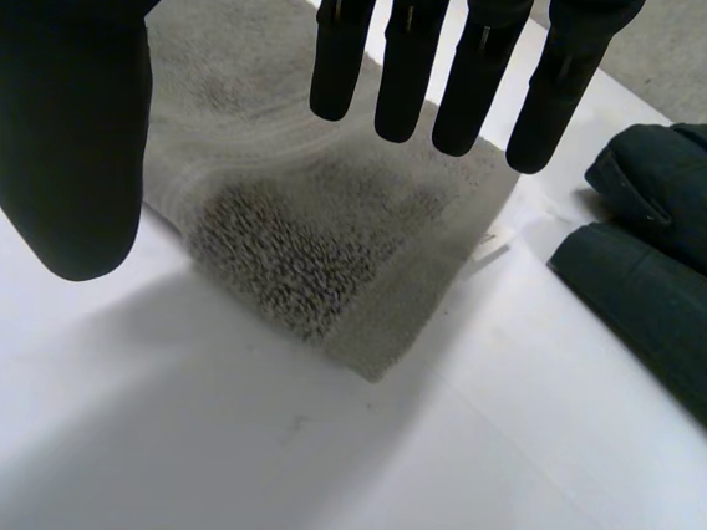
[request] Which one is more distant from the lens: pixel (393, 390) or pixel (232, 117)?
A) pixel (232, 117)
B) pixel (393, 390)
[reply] A
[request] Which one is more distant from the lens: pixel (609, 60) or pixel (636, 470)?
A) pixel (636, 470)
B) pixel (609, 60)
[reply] B
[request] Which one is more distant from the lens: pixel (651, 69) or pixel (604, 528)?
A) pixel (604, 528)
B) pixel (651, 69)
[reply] B
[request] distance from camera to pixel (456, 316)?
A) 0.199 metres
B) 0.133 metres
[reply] A
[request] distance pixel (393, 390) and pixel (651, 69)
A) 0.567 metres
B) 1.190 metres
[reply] A
